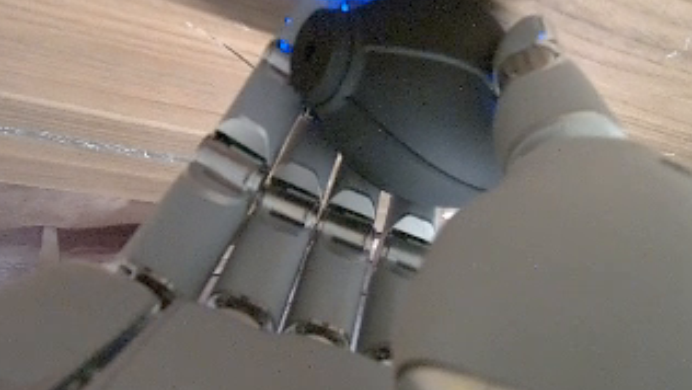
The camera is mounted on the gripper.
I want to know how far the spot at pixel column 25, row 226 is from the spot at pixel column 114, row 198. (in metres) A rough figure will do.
0.09 metres

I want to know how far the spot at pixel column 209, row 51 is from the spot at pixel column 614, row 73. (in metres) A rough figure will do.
0.15 metres

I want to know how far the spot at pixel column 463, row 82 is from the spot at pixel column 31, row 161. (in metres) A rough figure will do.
0.41 metres

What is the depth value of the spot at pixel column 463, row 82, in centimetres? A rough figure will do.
11 centimetres

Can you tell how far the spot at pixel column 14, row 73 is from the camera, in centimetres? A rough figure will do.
23 centimetres

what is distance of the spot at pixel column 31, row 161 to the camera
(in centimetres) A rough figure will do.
41 centimetres

